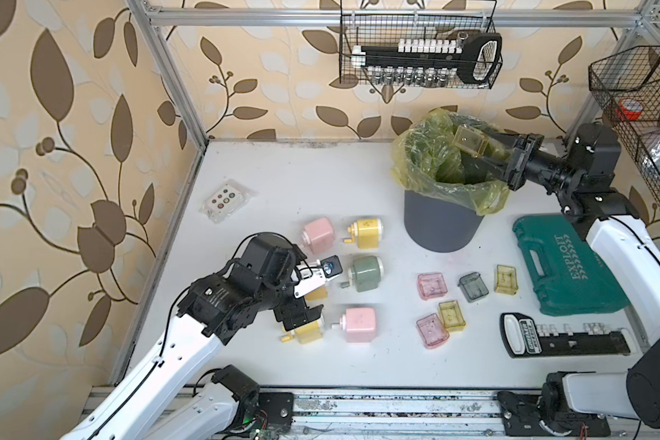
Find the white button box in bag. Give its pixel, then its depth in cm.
(228, 197), 105.1 cm
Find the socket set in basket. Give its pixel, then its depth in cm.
(476, 58), 85.4 cm
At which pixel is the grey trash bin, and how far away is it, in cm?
(435, 224), 98.1 cm
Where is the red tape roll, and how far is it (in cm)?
(629, 110), 81.8 cm
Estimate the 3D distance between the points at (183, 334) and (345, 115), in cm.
83.0
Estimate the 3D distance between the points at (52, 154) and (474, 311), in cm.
89.8
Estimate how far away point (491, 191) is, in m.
0.76
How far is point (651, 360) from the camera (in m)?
0.44
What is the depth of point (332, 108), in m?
1.17
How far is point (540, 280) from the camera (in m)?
0.88
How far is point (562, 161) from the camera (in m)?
0.66
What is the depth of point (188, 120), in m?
1.19
